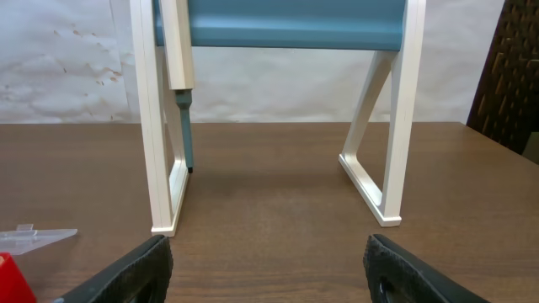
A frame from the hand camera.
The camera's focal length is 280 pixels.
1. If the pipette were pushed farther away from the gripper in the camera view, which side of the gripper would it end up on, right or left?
Left
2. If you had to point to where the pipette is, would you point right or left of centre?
Left
